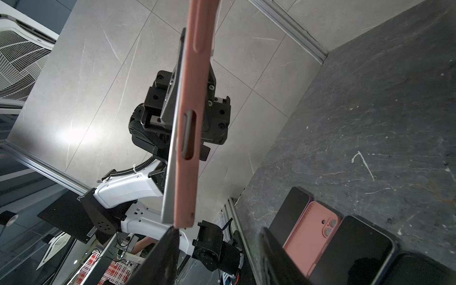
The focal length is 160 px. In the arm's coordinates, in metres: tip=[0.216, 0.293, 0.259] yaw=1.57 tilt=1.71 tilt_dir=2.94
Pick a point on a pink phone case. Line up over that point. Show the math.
Pink phone case: pixel (312, 233)
Spot straight below the gripper: below the picture
Offset right in the picture: about -0.019 m
Offset up in the picture: about 0.182 m
Picture right, in the arm's axes = (cos(yaw), sin(yaw)) = (cos(1.57), sin(1.57)) = (0.001, 1.000)
Picture up, in the arm's axes = (-sin(yaw), cos(yaw)) = (-1.000, 0.001)
Move = offset right * picture right + offset up * picture up = -0.019 * (0.001, 1.000) + 0.182 * (-1.000, 0.001) = (-0.182, -0.019) m
Goal = tip + move = (0.216, 0.293) + (-0.182, -0.019) = (0.034, 0.274) m
Distance to move = sqrt((-0.182)^2 + (-0.019)^2) = 0.183 m
Lined up before the move (within 0.02 m)? 0.183 >= 0.02, so no
